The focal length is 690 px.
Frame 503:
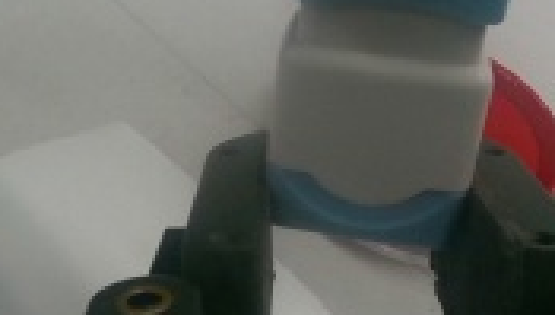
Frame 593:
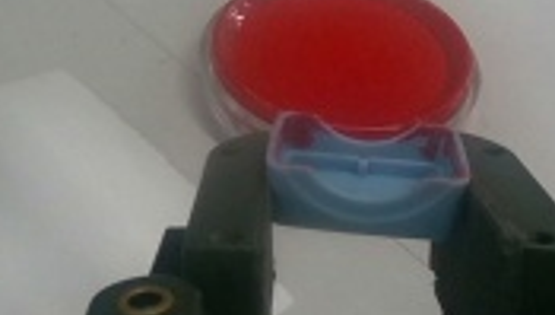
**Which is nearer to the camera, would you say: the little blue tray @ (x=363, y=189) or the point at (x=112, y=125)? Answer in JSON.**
{"answer": "little blue tray @ (x=363, y=189)"}

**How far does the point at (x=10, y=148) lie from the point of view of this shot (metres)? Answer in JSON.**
{"answer_m": 0.179}

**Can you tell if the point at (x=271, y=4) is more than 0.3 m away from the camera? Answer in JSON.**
{"answer": false}

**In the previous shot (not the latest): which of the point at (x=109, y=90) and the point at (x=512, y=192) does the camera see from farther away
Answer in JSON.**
{"answer": "point at (x=109, y=90)"}

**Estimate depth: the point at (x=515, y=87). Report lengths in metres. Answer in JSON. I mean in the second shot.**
{"answer_m": 0.212}

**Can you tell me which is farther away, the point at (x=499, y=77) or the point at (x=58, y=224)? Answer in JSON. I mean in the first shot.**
{"answer": "point at (x=499, y=77)"}

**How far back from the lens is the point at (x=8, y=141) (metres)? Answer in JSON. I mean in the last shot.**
{"answer_m": 0.181}

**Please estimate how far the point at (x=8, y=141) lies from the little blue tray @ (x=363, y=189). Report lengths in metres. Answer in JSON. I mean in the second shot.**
{"answer_m": 0.130}

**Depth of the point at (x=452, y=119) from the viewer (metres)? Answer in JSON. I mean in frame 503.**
{"answer_m": 0.072}

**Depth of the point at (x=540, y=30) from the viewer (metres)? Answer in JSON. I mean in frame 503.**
{"answer_m": 0.257}

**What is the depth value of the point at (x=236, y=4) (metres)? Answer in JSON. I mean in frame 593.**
{"answer_m": 0.205}

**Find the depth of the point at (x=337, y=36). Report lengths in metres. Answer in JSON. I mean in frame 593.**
{"answer_m": 0.203}

